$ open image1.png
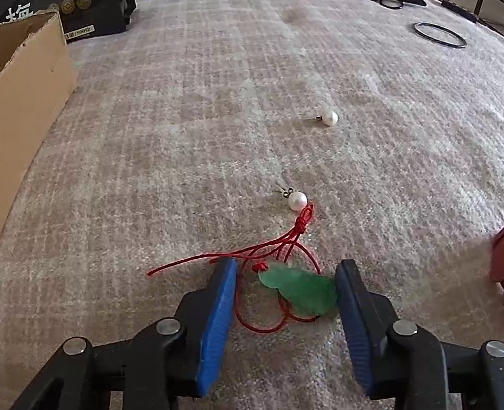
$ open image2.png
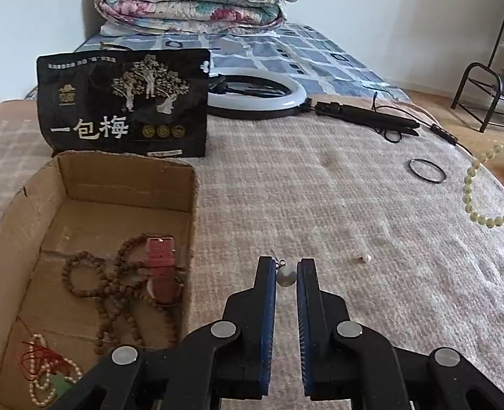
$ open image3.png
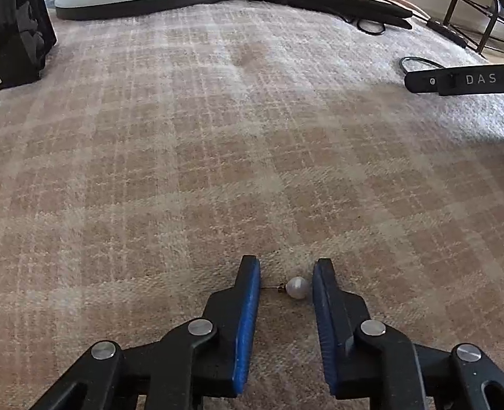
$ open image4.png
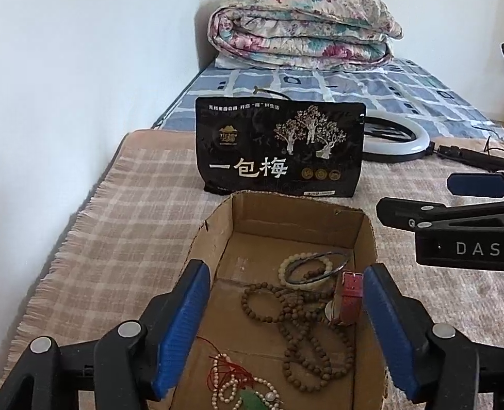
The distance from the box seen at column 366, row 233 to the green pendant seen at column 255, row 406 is 214 mm.
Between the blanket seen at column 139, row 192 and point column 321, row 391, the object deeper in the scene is the blanket seen at column 139, row 192.
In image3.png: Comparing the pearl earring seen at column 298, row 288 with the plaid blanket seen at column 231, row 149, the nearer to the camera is the pearl earring.
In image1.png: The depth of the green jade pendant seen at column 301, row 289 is 117 mm.
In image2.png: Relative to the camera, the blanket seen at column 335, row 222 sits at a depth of 361 mm.
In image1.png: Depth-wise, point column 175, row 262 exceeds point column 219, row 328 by 37 mm.
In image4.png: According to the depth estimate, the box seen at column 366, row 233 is 335 mm from the camera.
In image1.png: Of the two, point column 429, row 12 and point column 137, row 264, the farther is point column 429, row 12.
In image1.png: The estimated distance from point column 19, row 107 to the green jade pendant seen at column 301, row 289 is 171 mm.
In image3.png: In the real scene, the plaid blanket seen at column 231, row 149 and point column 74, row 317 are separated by 111 mm, point to point.
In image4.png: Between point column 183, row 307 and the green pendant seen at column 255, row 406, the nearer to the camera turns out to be point column 183, row 307.
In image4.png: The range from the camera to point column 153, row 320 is 87 mm.
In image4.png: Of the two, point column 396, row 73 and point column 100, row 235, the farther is point column 396, row 73.
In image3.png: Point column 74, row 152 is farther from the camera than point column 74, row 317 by 51 mm.
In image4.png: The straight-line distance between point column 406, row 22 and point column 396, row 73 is 482 mm.
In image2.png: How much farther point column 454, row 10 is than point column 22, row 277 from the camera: 1252 mm.
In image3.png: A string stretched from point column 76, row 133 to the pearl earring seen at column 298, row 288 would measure 149 mm.
